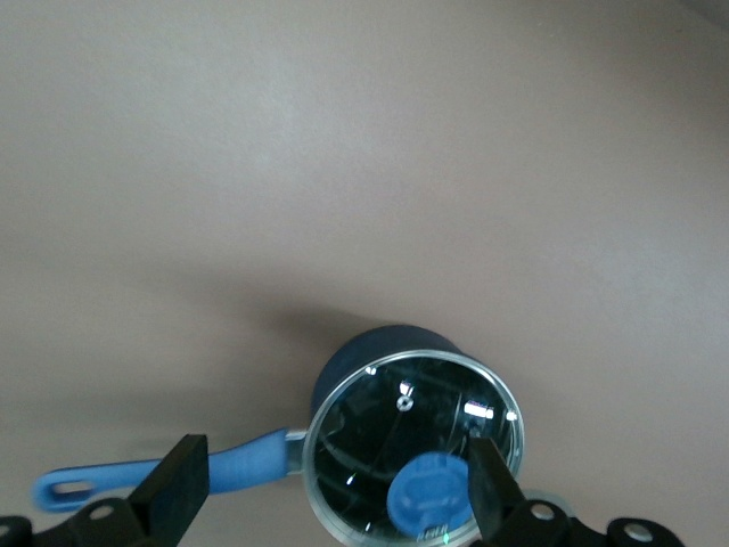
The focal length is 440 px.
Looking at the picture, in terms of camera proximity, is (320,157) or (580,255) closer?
(320,157)

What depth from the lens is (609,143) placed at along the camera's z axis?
405 mm

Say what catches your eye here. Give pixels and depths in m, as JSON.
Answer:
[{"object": "pot", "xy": [387, 353], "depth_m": 0.322}]

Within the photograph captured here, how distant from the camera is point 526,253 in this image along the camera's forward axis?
413 millimetres

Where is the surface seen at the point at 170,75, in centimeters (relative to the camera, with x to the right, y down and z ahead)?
(-15.6, -16.0, 34.5)

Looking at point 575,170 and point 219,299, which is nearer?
point 219,299

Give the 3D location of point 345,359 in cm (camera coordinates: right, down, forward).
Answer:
(-1.8, 6.6, 36.3)

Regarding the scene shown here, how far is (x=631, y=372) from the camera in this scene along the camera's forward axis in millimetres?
451

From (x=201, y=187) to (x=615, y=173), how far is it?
37.4 centimetres

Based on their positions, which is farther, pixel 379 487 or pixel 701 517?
pixel 701 517

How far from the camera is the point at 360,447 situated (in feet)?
1.078

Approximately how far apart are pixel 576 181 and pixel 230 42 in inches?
12.73

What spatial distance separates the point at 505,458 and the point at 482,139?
10.47 inches

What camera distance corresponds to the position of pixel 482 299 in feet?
1.358

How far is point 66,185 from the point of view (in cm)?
34.8

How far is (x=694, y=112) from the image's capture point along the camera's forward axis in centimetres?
41.1

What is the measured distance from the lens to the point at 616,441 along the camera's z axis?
0.463m

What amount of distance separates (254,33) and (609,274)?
1.267ft
